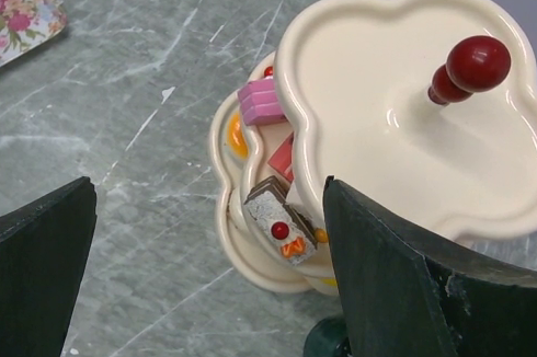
A vertical line starts at the photo's centre and slides sideways. To cross the top tier before reaching a side edge, which way should it slide, right or left? -> right
If the camera swivels sideways, in which direction, left or right, is the red knob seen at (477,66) lost before it is ever centred? -> left
Panning which way, right or left, would be a mistake if you want the top tier centred in the shot? -> left
If I push the red knob from its left side, will it move away from the centre or toward the centre of the photo? -> away from the centre
